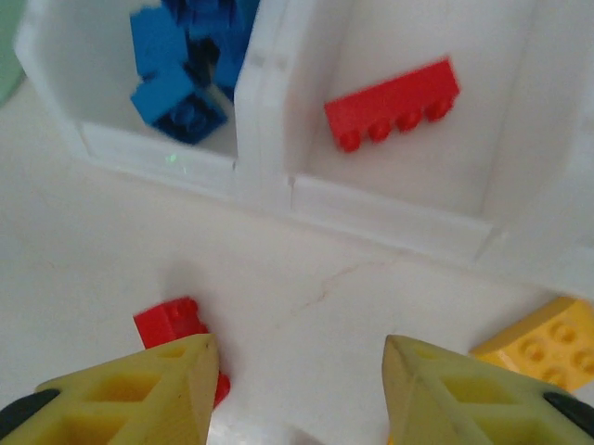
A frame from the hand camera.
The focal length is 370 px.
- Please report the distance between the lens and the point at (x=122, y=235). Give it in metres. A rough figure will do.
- 0.23 metres
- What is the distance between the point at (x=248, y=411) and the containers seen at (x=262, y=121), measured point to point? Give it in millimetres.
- 165 millimetres
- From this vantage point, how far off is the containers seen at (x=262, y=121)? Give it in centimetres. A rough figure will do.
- 15 centimetres
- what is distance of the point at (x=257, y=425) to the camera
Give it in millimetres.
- 210 millimetres
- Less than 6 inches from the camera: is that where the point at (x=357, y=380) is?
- no
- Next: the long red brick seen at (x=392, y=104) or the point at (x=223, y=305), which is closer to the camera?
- the long red brick seen at (x=392, y=104)
